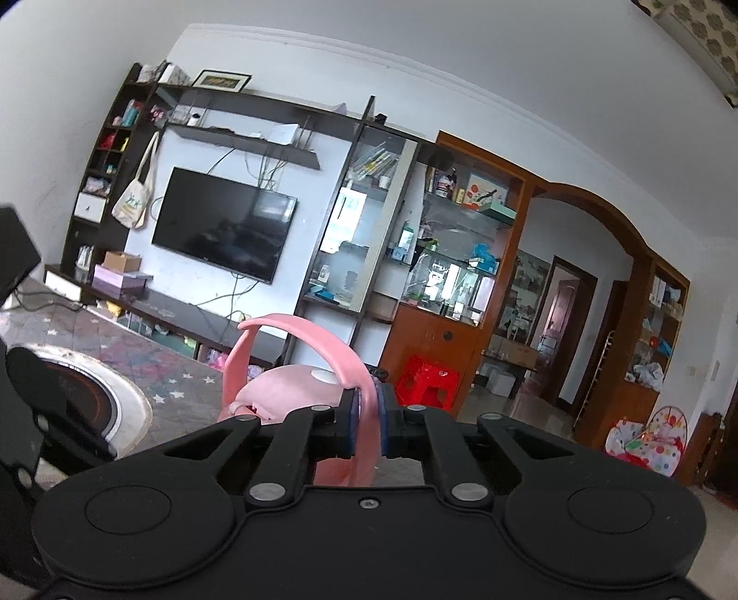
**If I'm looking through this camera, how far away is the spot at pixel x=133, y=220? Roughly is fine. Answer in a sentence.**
Measured from the camera, the spot at pixel x=133, y=220 is 2.1 m away.

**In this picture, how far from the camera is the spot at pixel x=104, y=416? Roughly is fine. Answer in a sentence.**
From where the picture was taken, the spot at pixel x=104, y=416 is about 0.3 m away.

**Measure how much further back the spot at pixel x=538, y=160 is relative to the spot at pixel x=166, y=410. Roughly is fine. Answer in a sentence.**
Taking the spot at pixel x=166, y=410 as the reference, the spot at pixel x=538, y=160 is farther away by 2.0 m.

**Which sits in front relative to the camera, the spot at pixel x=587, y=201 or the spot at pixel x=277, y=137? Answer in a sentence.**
Between the spot at pixel x=587, y=201 and the spot at pixel x=277, y=137, the lens is nearest to the spot at pixel x=277, y=137.

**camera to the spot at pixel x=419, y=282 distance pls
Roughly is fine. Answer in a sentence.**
The scene depth at the spot at pixel x=419, y=282 is 2.6 m.

